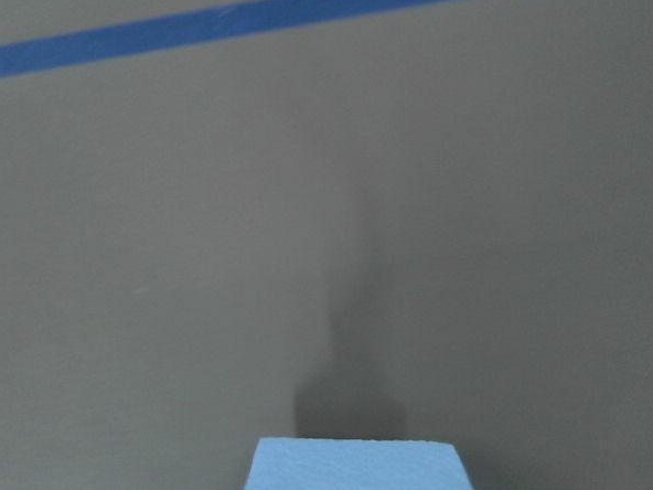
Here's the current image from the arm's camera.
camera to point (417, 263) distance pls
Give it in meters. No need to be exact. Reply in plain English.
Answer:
From the lens, point (417, 263) is about 0.17 meters away.
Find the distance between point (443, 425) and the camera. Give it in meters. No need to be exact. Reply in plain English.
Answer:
From the lens, point (443, 425) is about 0.17 meters away.
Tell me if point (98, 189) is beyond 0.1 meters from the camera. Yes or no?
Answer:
yes
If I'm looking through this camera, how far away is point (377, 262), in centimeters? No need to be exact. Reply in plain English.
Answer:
Measured from the camera, point (377, 262) is 17 centimeters away.
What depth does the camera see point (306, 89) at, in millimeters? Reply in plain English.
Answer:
The camera is separated from point (306, 89) by 165 millimeters.
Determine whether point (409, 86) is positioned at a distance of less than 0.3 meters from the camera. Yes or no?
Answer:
yes
